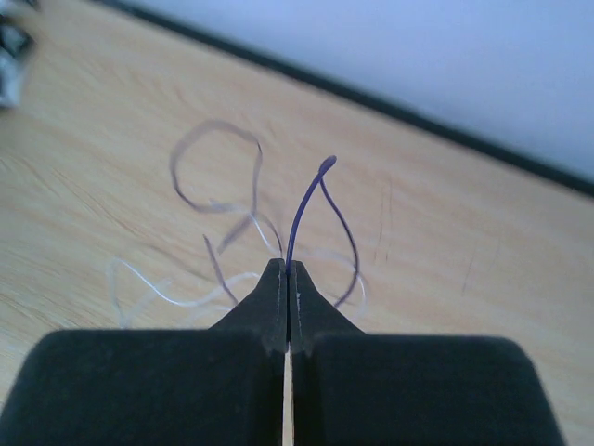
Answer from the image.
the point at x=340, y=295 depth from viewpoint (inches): 15.1
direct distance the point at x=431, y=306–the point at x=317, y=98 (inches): 10.7
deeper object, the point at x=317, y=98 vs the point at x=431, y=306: point at x=317, y=98
